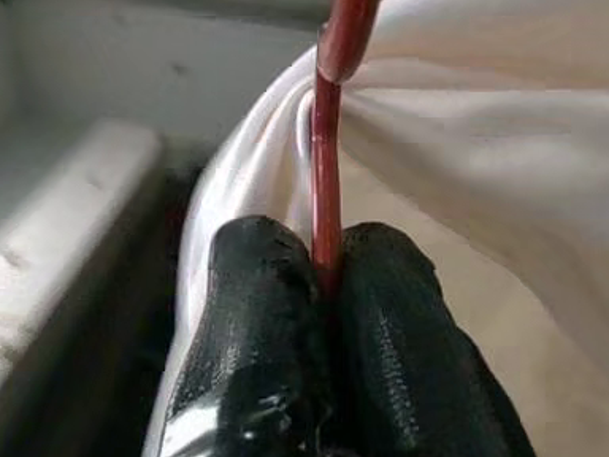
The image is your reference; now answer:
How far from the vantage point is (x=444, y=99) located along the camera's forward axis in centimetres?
10.9

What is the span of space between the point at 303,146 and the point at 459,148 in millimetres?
28

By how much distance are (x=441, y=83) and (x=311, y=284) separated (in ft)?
0.17

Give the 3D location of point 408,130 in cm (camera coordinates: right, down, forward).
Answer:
(1.8, -1.7, 10.9)

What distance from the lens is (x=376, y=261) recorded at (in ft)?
0.26

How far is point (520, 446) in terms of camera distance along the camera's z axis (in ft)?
0.21

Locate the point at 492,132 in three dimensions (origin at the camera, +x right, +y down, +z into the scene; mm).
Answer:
(32, -17, 110)

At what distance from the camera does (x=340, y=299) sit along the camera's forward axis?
79 millimetres

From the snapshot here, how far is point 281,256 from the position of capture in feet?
0.25

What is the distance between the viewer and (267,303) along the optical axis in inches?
2.70

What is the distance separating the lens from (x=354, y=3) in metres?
0.07

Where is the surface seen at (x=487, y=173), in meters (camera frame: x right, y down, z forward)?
(0.031, -0.010, 0.112)

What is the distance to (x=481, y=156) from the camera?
0.365 ft

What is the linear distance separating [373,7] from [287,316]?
0.119 feet

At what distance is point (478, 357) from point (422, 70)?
0.184 ft

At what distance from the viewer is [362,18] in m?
0.07
